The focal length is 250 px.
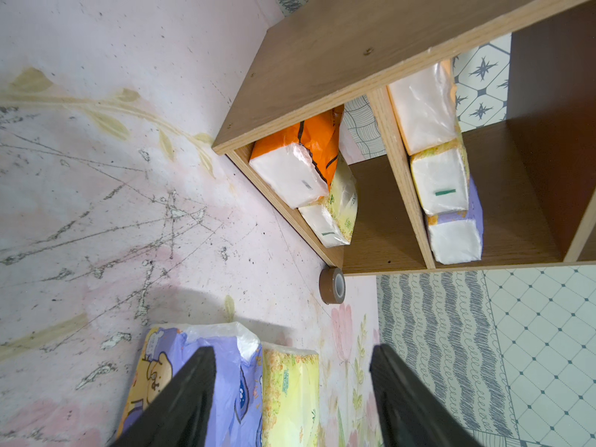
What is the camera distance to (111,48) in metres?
0.190

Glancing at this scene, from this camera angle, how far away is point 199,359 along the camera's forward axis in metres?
0.085

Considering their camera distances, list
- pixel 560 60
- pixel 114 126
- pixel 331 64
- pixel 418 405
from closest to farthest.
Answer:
pixel 418 405, pixel 114 126, pixel 331 64, pixel 560 60

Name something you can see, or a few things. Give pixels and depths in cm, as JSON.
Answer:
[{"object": "orange pack", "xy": [297, 162], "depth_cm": 26.3}, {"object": "lavender pack", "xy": [228, 380], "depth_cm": 18.5}, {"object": "brown tape roll", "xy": [331, 286], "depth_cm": 41.7}]

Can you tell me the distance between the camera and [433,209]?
0.310m

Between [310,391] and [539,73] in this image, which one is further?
[539,73]

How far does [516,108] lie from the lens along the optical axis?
0.392m

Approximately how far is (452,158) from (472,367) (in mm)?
601

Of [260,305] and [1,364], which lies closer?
[1,364]

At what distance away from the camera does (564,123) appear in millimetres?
257

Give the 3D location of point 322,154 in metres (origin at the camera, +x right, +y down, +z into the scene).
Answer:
(0.027, -0.072, 0.276)

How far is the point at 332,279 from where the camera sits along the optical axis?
42.1 centimetres

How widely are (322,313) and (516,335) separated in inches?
20.13

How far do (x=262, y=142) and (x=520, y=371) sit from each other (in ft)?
2.401

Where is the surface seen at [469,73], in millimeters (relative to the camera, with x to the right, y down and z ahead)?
(399, -328, 583)

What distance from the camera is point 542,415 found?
53.9cm

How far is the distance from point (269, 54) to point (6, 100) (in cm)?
27.2

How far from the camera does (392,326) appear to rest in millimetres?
747
